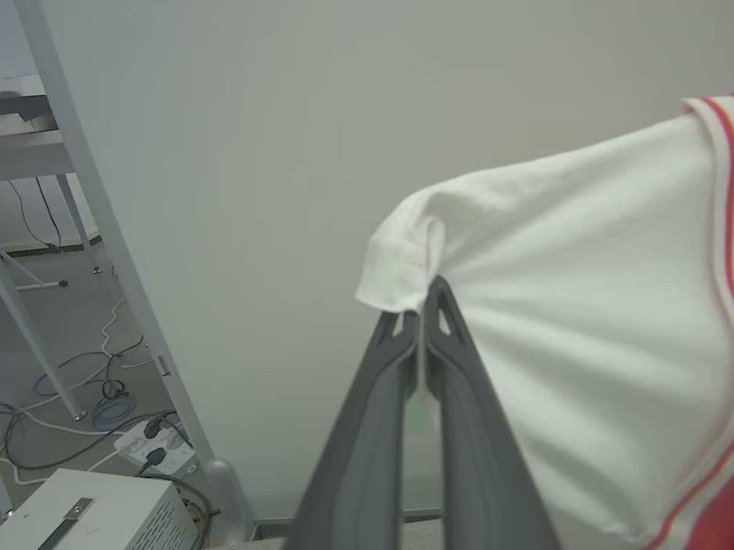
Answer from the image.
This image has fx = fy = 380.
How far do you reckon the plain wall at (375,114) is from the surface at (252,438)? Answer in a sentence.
In the real scene, the plain wall at (375,114) and the surface at (252,438) are separated by 49.8 cm, point to point.

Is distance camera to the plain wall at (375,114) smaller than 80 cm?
yes

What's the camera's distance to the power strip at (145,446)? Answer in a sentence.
In this image, the depth of the power strip at (145,446) is roughly 96.0 cm.

